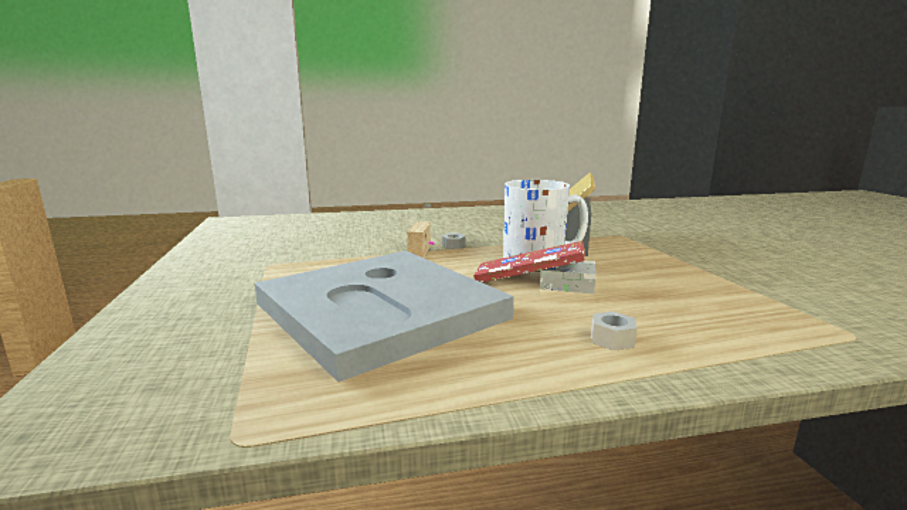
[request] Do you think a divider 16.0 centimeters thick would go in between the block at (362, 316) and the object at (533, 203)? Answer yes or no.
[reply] no
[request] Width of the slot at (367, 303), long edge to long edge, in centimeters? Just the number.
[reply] 5.1
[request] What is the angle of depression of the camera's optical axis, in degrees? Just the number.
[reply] 17
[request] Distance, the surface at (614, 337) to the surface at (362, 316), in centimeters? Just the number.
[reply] 23.6
